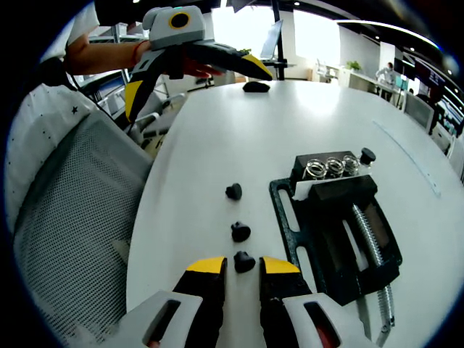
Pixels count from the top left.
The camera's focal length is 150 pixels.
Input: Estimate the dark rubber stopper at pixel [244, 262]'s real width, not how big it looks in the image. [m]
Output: 0.017 m
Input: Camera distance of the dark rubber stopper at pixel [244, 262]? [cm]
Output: 11.6 cm
